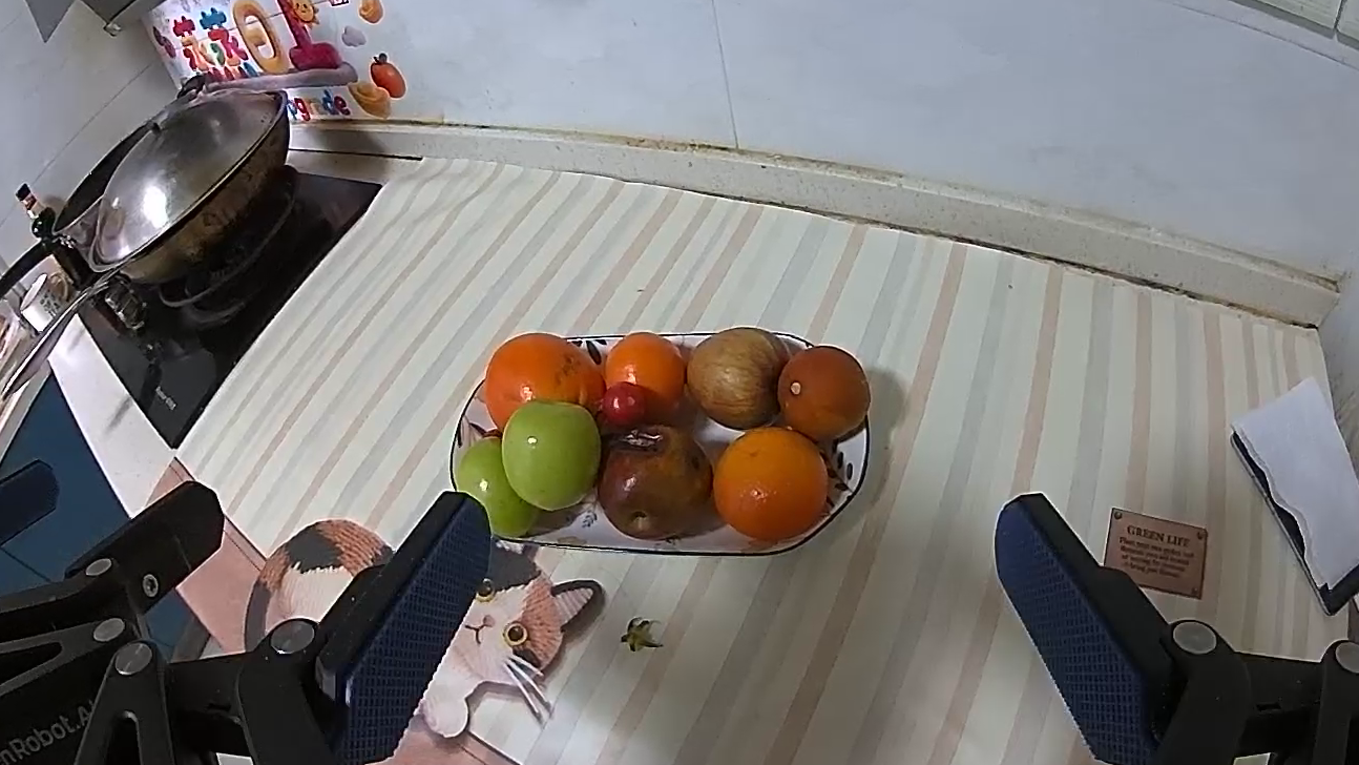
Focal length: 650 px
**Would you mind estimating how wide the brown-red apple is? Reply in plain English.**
The breadth of the brown-red apple is about 6.3 cm.

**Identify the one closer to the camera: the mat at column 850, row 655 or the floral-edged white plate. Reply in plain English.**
The mat and the floral-edged white plate differ in depth, and the closer of them is the mat.

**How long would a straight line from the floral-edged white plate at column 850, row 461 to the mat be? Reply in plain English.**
The distance separating the floral-edged white plate and the mat is roughly 11.5 cm.

